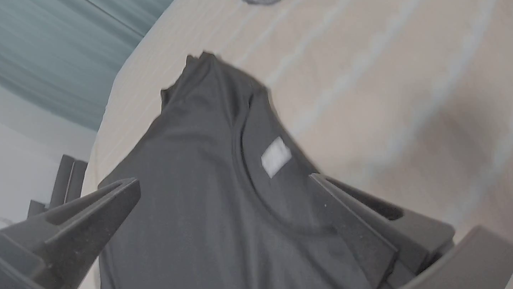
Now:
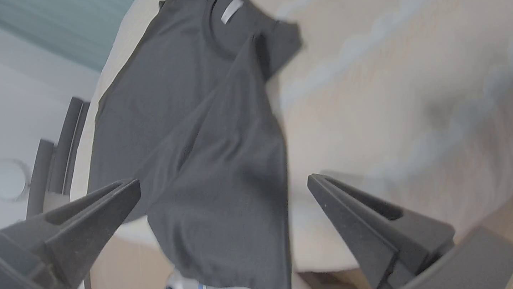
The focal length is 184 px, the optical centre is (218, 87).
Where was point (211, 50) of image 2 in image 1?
[256, 207]
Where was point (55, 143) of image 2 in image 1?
[46, 203]
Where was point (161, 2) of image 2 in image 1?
[164, 92]
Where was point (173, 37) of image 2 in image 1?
[191, 157]
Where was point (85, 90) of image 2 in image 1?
[76, 150]
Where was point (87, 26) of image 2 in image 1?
[78, 82]
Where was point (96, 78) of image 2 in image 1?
[87, 134]
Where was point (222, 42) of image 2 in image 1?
[269, 200]
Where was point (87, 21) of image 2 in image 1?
[78, 77]
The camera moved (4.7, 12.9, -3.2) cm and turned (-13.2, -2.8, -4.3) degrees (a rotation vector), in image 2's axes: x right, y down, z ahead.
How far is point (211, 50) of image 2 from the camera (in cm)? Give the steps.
Match in image 1: (256, 207)
Lens distortion: too large to triangulate
Estimated depth ≈ 22.0 cm
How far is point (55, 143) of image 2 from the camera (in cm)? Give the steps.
Match in image 1: (46, 203)
Lens distortion: too large to triangulate
Estimated depth ≈ 165.7 cm
